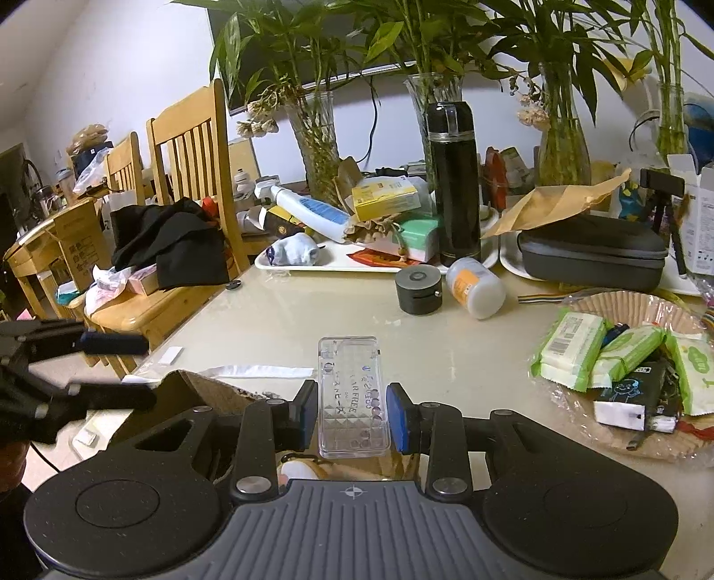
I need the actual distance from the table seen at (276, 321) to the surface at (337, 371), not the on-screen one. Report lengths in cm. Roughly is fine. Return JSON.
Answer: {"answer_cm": 34}
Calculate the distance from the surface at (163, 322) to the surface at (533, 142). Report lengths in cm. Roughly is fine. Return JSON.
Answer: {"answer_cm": 117}
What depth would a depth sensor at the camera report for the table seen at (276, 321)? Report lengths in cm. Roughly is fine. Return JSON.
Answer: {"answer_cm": 46}
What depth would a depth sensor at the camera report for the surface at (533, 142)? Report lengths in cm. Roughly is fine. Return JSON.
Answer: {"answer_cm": 86}
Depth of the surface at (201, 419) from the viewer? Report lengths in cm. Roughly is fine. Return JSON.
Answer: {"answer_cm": 8}
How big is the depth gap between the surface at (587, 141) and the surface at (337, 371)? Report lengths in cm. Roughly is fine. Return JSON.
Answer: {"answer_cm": 60}
